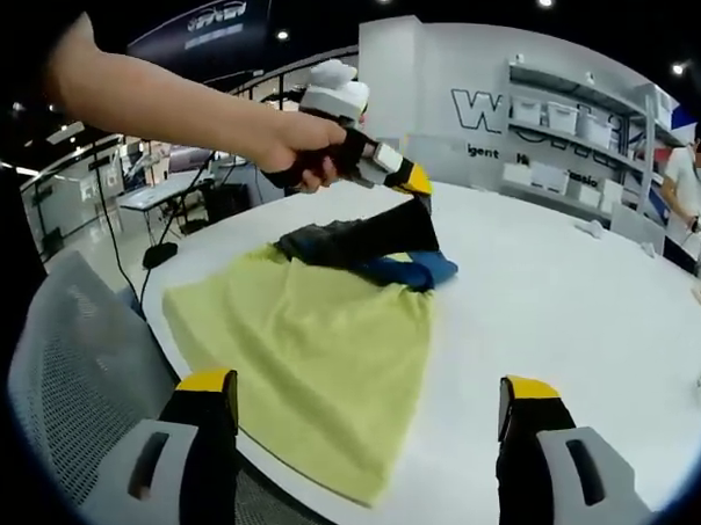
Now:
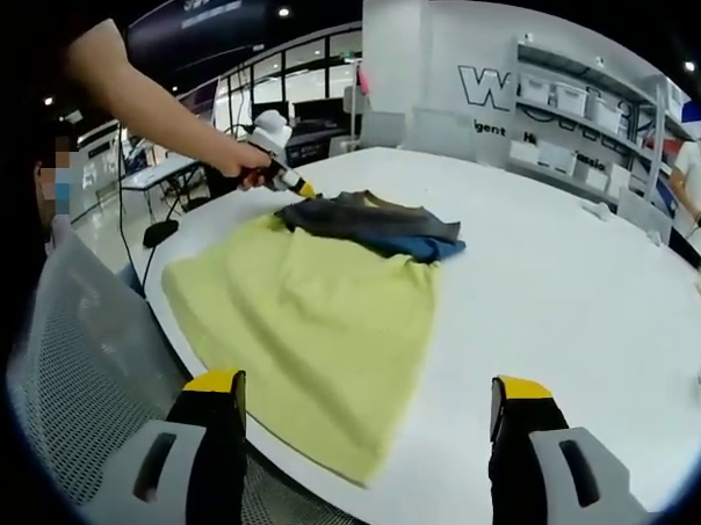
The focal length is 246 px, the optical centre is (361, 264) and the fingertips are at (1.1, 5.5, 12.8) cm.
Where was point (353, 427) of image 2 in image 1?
[356, 451]
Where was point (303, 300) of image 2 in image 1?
[302, 329]
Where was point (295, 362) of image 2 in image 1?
[295, 388]
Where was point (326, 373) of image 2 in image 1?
[327, 399]
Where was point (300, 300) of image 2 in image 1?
[298, 329]
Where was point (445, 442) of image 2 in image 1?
[446, 462]
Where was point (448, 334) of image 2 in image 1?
[444, 360]
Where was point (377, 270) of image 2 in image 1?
[373, 300]
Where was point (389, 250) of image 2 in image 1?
[384, 280]
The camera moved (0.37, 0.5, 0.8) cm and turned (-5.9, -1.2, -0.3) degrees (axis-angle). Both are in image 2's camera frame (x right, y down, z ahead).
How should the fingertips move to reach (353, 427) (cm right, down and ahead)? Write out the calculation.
Match in image 1: (356, 451)
Lens distortion: too large to triangulate
Depth by eye ≈ 14.9 cm
Right of the camera ≈ -0.6 cm
Down from the camera ≈ 11.8 cm
From the fingertips = (right, down, depth) - fingertips = (-0.6, 11.8, 14.9) - (1.1, 5.5, 12.8) = (-1.7, 6.3, 2.1) cm
Between the fingers? no
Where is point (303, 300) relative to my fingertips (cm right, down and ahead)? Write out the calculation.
Match in image 1: (302, 329)
Lens distortion: small
Without the rotation = (302, 329) rotated by (5.9, 1.2, 0.3) degrees = (308, 302)
Shift in x = 308 - 303 = 5 px, too small to triangulate
Depth by eye ≈ 25.6 cm
Right of the camera ≈ -6.2 cm
Down from the camera ≈ 3.9 cm
From the fingertips = (right, down, depth) - fingertips = (-6.2, 3.9, 25.6) - (1.1, 5.5, 12.8) = (-7.3, -1.6, 12.8) cm
Between the fingers? no
